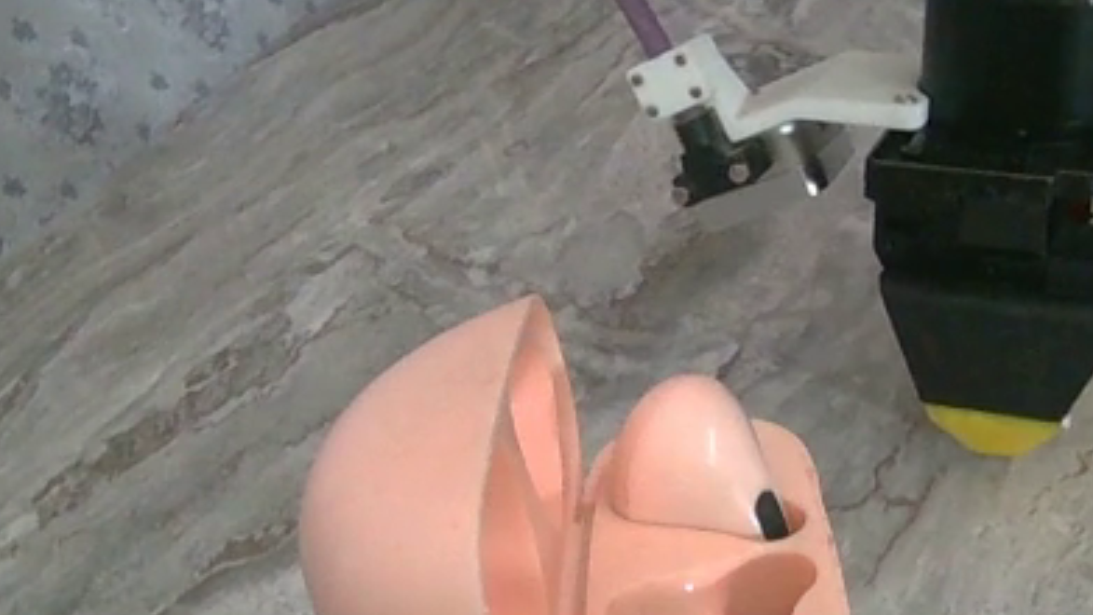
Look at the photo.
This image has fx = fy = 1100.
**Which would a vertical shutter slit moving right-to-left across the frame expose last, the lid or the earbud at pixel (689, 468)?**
the lid

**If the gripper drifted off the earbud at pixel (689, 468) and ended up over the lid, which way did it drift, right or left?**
left

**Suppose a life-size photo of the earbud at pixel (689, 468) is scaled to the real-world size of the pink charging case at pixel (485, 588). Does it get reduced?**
no

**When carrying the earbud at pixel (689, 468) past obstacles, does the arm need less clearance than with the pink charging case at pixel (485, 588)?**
yes

